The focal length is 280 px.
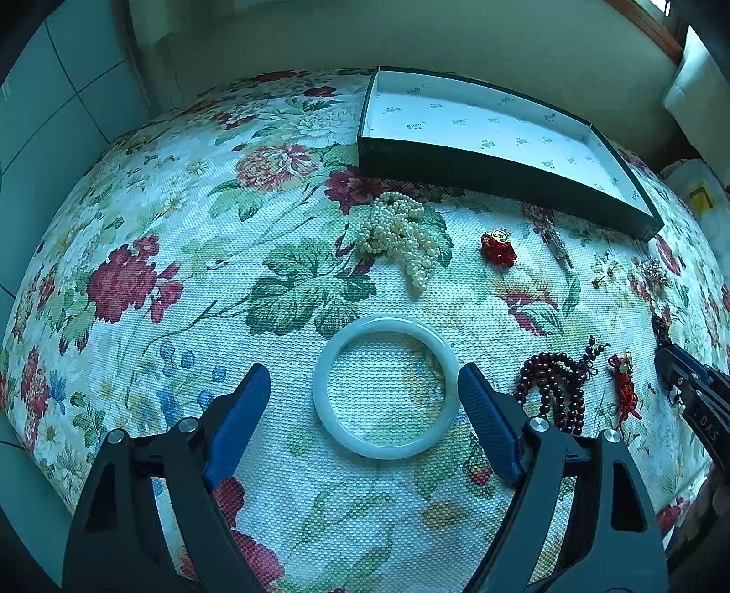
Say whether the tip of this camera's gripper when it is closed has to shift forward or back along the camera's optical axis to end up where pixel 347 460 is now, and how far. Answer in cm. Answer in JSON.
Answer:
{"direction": "back", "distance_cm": 1.9}

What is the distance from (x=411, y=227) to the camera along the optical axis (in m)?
0.158

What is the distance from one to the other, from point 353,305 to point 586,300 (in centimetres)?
16.3

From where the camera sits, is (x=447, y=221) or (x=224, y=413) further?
(x=447, y=221)

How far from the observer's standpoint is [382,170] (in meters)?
0.193

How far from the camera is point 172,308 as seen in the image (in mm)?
145

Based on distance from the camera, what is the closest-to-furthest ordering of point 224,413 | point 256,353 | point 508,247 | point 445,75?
point 224,413
point 256,353
point 508,247
point 445,75

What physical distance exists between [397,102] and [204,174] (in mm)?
227

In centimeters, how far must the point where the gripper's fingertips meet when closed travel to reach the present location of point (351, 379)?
0.9

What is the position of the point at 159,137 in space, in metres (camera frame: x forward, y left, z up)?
(0.261, 0.279, 0.213)

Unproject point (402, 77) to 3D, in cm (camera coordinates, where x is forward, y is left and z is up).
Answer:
(27.8, -4.8, 27.7)

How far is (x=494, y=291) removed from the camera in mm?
156

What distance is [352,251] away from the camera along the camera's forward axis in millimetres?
167

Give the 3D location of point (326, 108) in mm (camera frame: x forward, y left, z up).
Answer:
(264, 43, 209)

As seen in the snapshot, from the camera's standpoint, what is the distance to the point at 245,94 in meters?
0.345

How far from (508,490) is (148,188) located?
1.208ft

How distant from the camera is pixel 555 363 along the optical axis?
0.125 m

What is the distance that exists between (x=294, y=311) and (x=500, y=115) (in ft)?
1.143

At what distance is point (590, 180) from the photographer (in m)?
0.228

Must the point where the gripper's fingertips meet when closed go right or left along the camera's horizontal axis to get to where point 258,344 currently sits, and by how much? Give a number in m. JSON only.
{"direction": "left", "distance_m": 0.055}

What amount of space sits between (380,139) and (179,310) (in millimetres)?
169

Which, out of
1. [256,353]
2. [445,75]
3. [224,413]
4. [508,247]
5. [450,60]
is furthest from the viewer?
[450,60]

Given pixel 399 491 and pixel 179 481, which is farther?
pixel 399 491

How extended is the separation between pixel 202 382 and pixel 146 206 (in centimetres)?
18.3

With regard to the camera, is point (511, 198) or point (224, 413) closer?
point (224, 413)

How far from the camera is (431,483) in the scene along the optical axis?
10.6 centimetres

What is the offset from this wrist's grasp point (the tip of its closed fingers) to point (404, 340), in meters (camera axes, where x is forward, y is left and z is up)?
(0.010, -0.020, 0.012)
